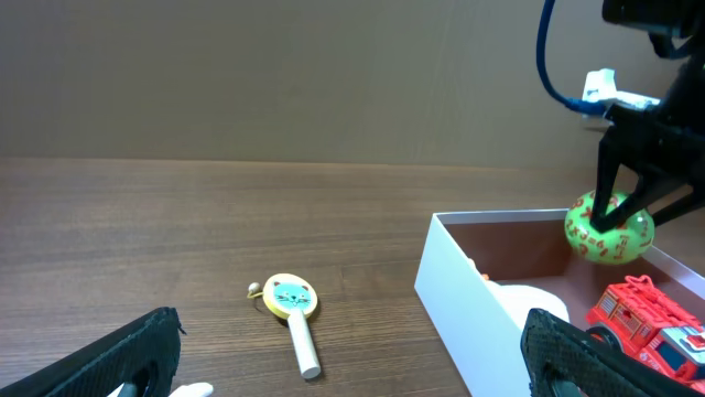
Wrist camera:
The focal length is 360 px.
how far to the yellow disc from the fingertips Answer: 24.1 cm
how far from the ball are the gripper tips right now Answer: 31.5 cm
